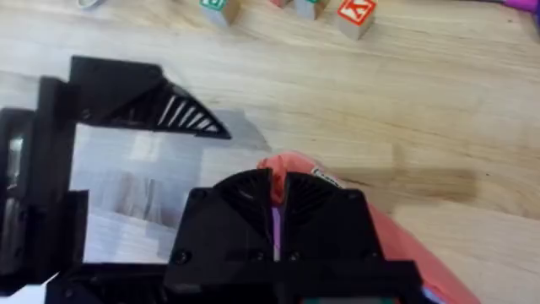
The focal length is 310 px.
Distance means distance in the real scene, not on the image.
<question>distance point (101, 119) and point (499, 184)</question>
<answer>Just about 33.8 cm.</answer>
<question>Which is closer: point (499, 184), point (8, 234)?</question>
<answer>It's point (8, 234).</answer>
<question>If I'm looking through this camera, how far away is point (198, 115)?</question>
<answer>It's roughly 23.1 cm from the lens.</answer>
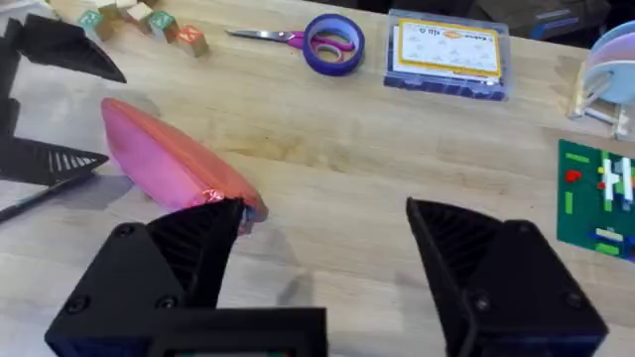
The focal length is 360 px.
<question>distance point (317, 14) and the green board seen at (595, 198)</question>
<answer>Just about 51.6 cm.</answer>
<question>Which is closer: the green board seen at (595, 198), the bag seen at (170, 163)?</question>
<answer>It's the bag.</answer>
<question>If I'm looking through this camera, how far away is point (292, 263)?</question>
<answer>It's roughly 45.4 cm from the lens.</answer>
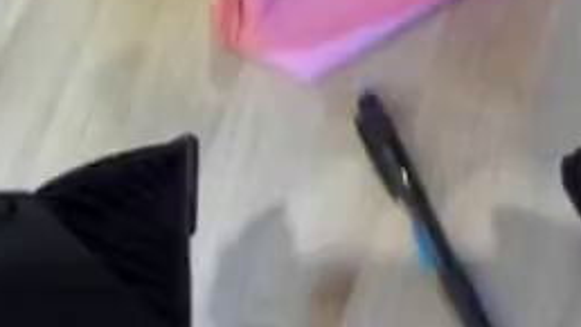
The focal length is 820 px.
<question>distance point (374, 170) and the pen seen at (428, 233)</question>
<answer>Just about 4.0 cm.</answer>
<question>If I'm looking through this camera, how far away is the pen seen at (428, 233)?</question>
<answer>It's roughly 39.8 cm from the lens.</answer>
